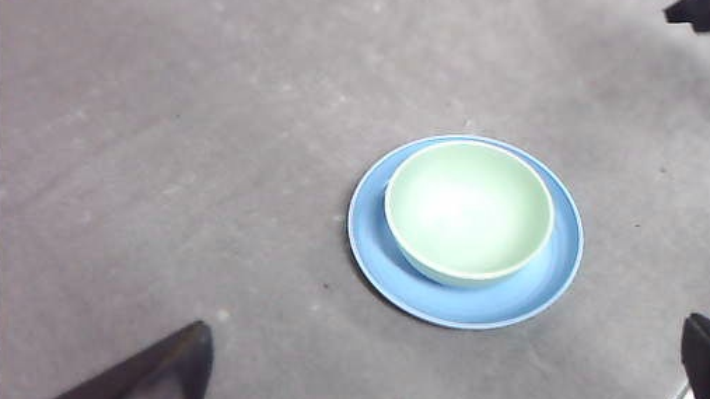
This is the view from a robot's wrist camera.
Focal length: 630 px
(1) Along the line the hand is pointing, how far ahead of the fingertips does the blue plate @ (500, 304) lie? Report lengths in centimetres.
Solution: 33.6
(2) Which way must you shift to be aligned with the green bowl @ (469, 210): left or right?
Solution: right
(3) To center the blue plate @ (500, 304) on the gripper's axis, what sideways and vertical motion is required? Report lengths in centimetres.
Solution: 3.9 right, 19.8 down
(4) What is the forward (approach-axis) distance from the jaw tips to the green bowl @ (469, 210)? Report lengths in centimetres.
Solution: 41.4
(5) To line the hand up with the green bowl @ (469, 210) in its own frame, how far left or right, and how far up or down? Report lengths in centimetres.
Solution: 1.6 right, 15.0 down
